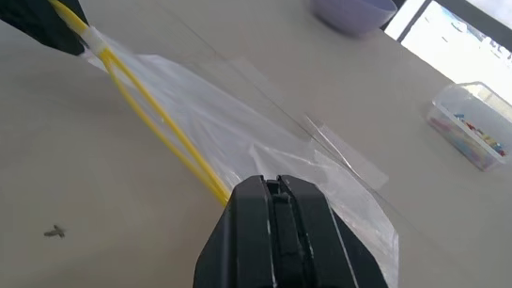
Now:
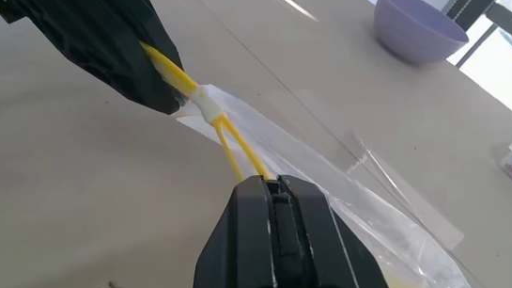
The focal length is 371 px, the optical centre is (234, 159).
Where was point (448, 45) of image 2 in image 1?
[377, 14]
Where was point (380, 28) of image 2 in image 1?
[315, 2]
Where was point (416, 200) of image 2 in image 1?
[346, 151]
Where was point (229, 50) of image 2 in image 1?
[167, 25]
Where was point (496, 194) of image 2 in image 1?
[421, 144]
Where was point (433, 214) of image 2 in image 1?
[361, 161]
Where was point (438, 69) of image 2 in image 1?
[372, 38]
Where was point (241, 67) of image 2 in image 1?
[179, 40]
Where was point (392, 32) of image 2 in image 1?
[326, 5]
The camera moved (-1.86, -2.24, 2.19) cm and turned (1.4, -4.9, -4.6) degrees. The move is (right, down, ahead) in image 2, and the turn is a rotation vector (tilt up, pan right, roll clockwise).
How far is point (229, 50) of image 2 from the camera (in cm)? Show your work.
Match in image 1: (167, 25)
Lens distortion: small
Corrected for the turn = (167, 25) rotated by (-1.4, 4.9, 4.6) degrees = (210, 33)
Parallax in x = 210 - 229 = -19 px
Pixels from centre = 210 - 234 = -24 px
Depth = (focal length · move right - pixels from centre · move ahead) / parallax = (371 · (-1.86) - (-24) · 2.19) / (-19) = (-690.06 - (-52.56)) / (-19) = -637.5 / (-19) = 33.6 cm
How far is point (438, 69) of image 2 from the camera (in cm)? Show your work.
Match in image 1: (372, 38)
Lens distortion: small
Corrected for the turn = (372, 38) rotated by (-1.4, 4.9, 4.6) degrees = (418, 57)
Parallax in x = 418 - 438 = -20 px
Pixels from centre = 418 - 234 = 184 px
Depth = (focal length · move right - pixels from centre · move ahead) / parallax = (371 · (-1.86) - 184 · 2.19) / (-20) = (-690.06 - 402.96) / (-20) = -1093.02 / (-20) = 54.7 cm
